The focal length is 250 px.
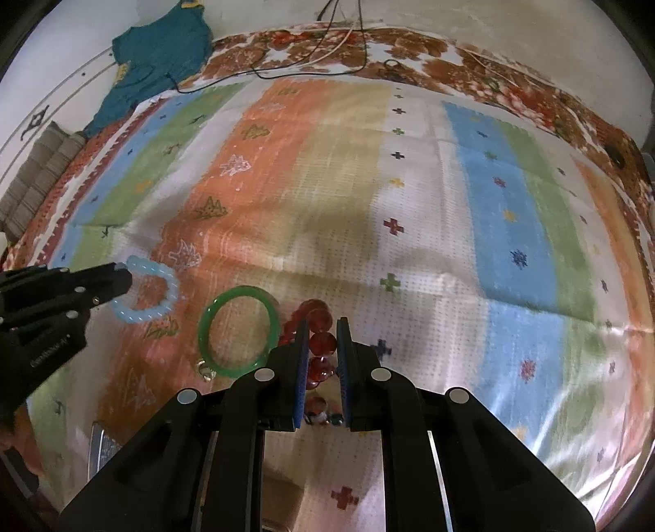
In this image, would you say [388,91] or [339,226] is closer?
[339,226]

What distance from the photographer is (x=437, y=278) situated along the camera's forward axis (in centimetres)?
19.1

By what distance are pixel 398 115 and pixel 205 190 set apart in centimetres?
29.1

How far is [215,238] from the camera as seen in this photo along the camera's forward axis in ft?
0.735

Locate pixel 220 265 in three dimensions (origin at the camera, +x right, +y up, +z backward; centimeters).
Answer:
(-9.5, 0.2, -21.3)

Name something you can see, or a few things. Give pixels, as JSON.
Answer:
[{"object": "small silver ring", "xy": [207, 373]}, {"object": "multicoloured bead bracelet", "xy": [319, 415]}, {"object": "green bangle", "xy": [205, 332]}, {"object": "red bead bracelet", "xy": [322, 343]}]

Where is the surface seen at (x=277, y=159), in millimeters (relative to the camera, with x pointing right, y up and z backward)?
(-58, 128, -275)

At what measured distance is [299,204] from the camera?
24.0cm

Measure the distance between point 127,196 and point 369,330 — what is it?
357 mm

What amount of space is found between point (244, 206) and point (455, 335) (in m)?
0.228

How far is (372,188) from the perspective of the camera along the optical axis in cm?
24.6

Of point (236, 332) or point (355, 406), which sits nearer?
point (355, 406)

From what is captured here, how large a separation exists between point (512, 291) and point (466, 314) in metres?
0.066

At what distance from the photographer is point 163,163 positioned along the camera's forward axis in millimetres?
290

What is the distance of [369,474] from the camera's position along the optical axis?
0.422ft

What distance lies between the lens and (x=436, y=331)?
0.571 feet

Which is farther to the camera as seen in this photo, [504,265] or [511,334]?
[504,265]

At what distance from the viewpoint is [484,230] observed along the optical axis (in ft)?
0.722
